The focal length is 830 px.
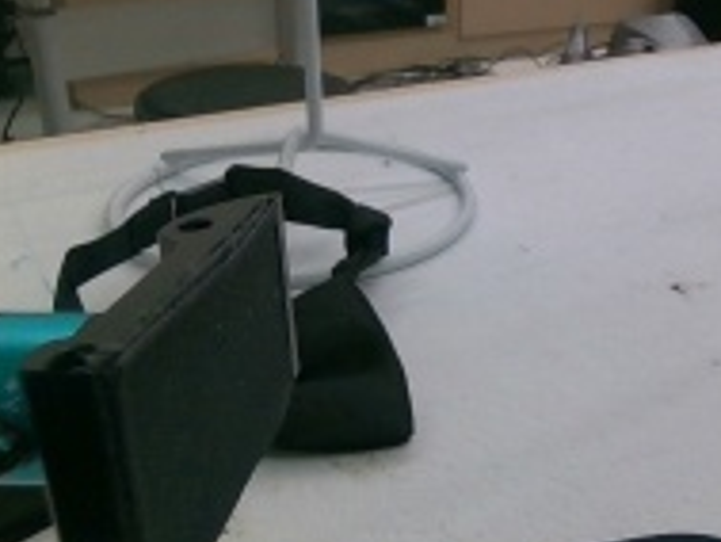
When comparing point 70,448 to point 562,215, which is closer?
point 70,448

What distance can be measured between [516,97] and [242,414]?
408 mm

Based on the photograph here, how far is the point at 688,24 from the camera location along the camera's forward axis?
2420mm

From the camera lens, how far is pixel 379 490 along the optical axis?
19.3 centimetres

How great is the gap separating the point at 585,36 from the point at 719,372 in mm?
2884

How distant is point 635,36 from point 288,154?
2.361 meters

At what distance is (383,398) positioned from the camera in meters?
0.207

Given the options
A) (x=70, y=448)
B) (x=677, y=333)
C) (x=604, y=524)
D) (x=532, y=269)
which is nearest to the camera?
(x=70, y=448)

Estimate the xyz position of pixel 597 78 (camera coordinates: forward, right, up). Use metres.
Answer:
(0.500, 0.149, 0.121)

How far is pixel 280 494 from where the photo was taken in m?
0.195

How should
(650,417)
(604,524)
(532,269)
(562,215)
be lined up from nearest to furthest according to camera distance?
1. (604,524)
2. (650,417)
3. (532,269)
4. (562,215)

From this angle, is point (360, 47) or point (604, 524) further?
point (360, 47)

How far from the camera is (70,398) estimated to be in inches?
2.69

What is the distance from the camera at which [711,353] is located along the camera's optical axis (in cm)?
23.2

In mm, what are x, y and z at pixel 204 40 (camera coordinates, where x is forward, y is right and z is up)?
(1944, -343, 524)

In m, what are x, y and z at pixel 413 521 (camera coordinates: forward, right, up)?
(0.183, 0.012, -0.053)

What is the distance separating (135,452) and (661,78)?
0.498 meters

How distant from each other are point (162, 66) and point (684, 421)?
1.887 metres

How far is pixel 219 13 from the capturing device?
193.0 cm

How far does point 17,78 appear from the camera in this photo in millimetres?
2653

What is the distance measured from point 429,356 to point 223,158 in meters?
0.181

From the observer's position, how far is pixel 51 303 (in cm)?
27.4

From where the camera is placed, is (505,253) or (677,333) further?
(505,253)
